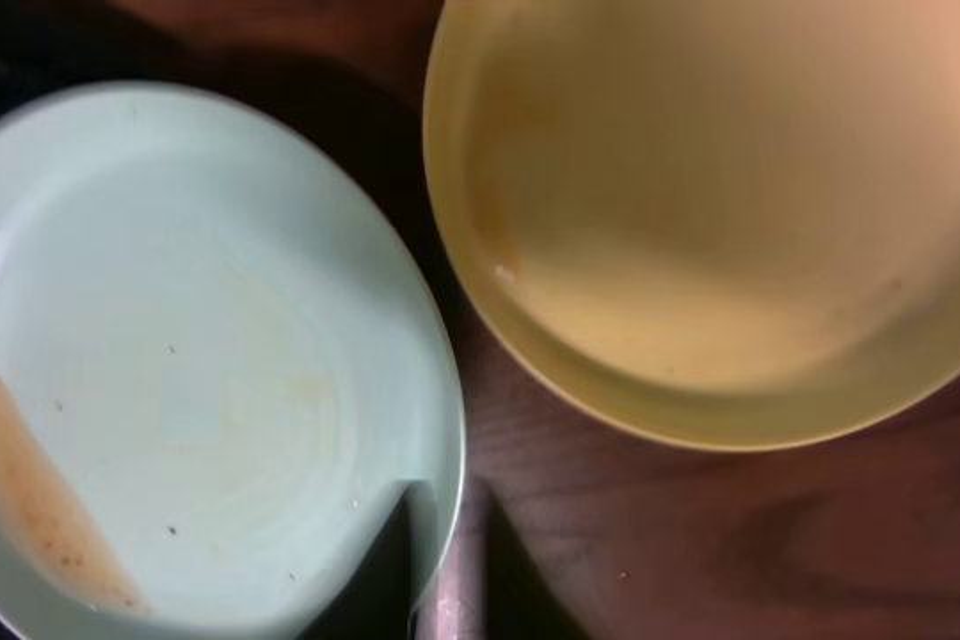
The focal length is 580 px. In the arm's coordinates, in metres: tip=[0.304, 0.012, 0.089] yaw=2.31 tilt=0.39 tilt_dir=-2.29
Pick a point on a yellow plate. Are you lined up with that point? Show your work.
Yellow plate: pixel (546, 64)
Going straight down, the gripper lands at: (455, 407)
Gap right in the image ~ 0.028 m
Gap up in the image ~ 0.110 m
Image right, in the arm's axes = (cos(yaw), sin(yaw)) = (cos(2.31), sin(2.31)) = (-0.674, 0.739)
Image up, in the arm's axes = (-sin(yaw), cos(yaw)) = (-0.739, -0.674)
Move = gap right * image right + gap up * image up = 0.028 * (-0.674, 0.739) + 0.110 * (-0.739, -0.674) = (-0.100, -0.053) m
New position = tip + move = (0.304, 0.012) + (-0.100, -0.053) = (0.204, -0.041) m
Distance to move = sqrt((-0.100)**2 + (-0.053)**2) = 0.113 m
Lined up (within 0.02 m)? 0.113 >= 0.02, so no
